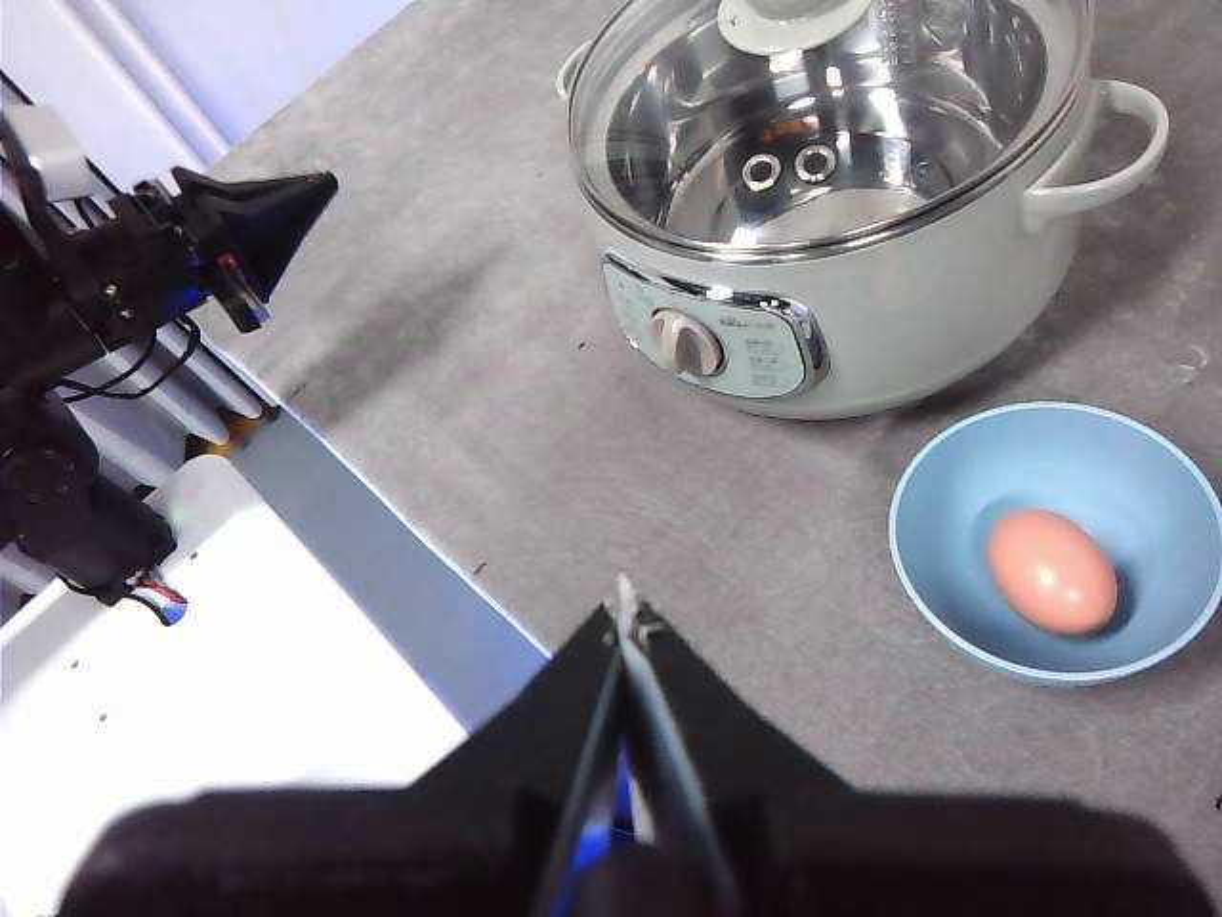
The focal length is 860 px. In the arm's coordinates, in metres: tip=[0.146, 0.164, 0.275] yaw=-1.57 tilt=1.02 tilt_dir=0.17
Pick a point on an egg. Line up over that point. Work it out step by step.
Egg: pixel (1051, 568)
Where the gripper would land: (797, 908)
Gap right in the image ≈ 0.120 m
Gap up in the image ≈ 0.115 m
Image right, in the arm's axes = (cos(yaw), sin(yaw)) = (cos(-1.57), sin(-1.57)) = (0.001, -1.000)
Image up, in the arm's axes = (-sin(yaw), cos(yaw)) = (1.000, 0.001)
Move = gap right × image right + gap up × image up = 0.120 × (0.001, -1.000) + 0.115 × (1.000, 0.001) = (0.115, -0.120) m
Target = tip + move = (0.146, 0.164) + (0.115, -0.120) = (0.261, 0.044) m
Length of the move = √(0.115² + (-0.120)²) = 0.166 m
Lined up already (within 0.02 m)? 0.166 ≥ 0.02, so no
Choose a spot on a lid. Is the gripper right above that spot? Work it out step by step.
Lid: pixel (715, 148)
Where the gripper would land: (797, 908)
Gap right in the image ≈ 0.005 m (as if seen from straight overhead; perspective puts the point's pixel left of the landing spot)
Gap up in the image ≈ 0.365 m
Image right, in the arm's axes = (cos(yaw), sin(yaw)) = (cos(-1.57), sin(-1.57)) = (0.001, -1.000)
Image up, in the arm's axes = (-sin(yaw), cos(yaw)) = (1.000, 0.001)
Move = gap right × image right + gap up × image up = 0.005 × (0.001, -1.000) + 0.365 × (1.000, 0.001) = (0.365, -0.005) m
Target = tip + move = (0.146, 0.164) + (0.365, -0.005) = (0.511, 0.159) m
Length of the move = √(0.365² + (-0.005)²) = 0.365 m
Lined up (within 0.02 m)? 0.365 ≥ 0.02, so no
